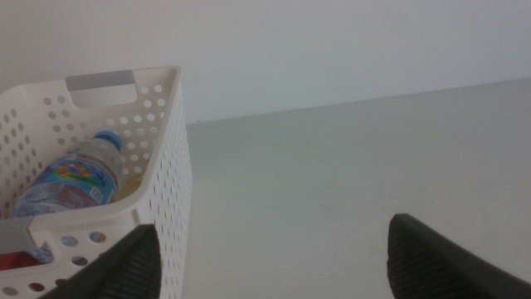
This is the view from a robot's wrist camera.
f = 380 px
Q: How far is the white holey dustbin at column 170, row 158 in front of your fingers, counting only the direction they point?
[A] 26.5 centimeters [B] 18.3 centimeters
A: B
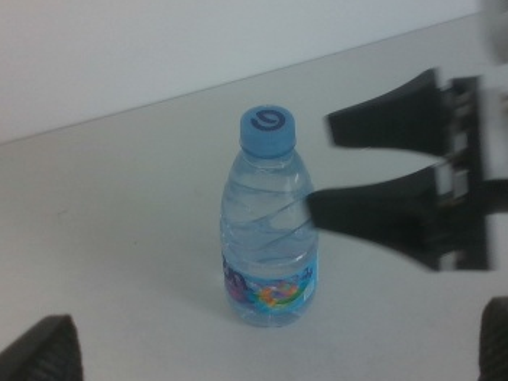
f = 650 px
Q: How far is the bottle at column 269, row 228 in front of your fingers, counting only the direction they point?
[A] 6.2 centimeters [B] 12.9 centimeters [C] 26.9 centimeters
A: C
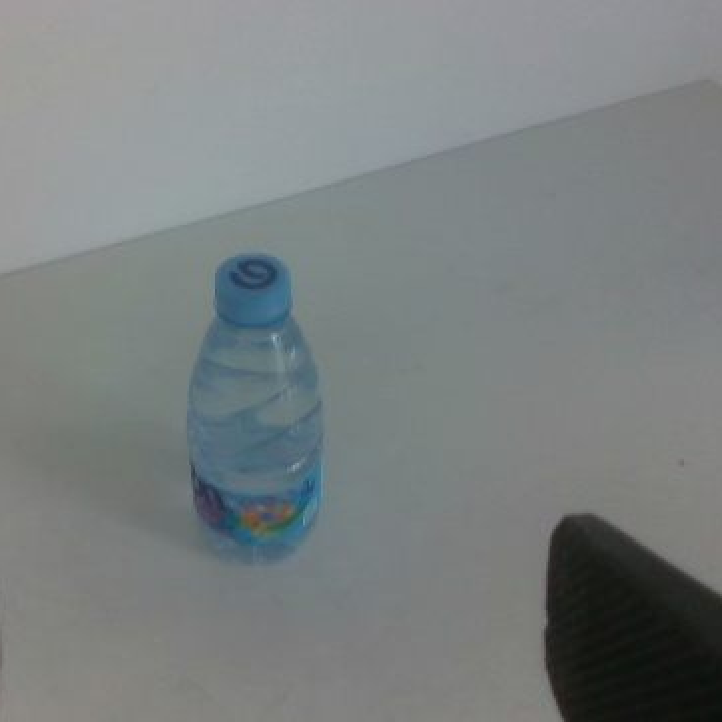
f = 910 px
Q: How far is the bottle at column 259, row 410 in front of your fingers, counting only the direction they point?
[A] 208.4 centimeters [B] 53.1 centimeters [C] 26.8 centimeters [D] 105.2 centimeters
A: C
